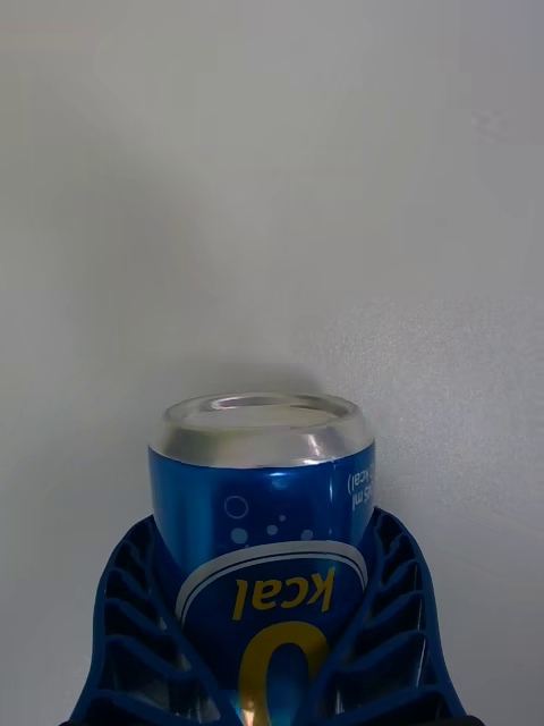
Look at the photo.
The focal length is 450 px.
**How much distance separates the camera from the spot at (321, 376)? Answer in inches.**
About 5.5 in from the camera.

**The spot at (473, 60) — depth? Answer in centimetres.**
Depth: 13.5 cm.

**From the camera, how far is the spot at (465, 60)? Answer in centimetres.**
Roughly 13.5 cm from the viewpoint.

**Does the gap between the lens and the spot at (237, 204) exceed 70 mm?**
yep

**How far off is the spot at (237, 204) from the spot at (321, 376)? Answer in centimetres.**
I'd say 6.1 cm.

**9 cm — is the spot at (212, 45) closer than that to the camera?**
nope

